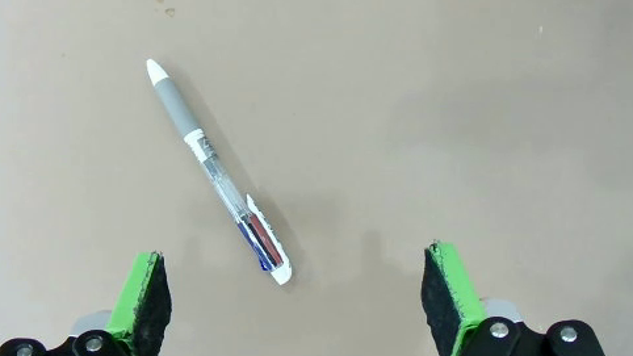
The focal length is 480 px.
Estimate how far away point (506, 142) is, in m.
0.232
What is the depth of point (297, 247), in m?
0.241
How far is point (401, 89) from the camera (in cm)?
24.3
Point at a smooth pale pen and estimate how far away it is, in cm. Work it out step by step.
Position in the image: (248, 218)
Opposite edges: (149, 59), (287, 281)
Size in the image = √((287 - 149)² + (281 - 59)²) = 261 px
True size ≈ 14.0 cm
Distance from the camera = focal length × true size / size in the image = 480 × 14.0 / 261 = 25.7 cm
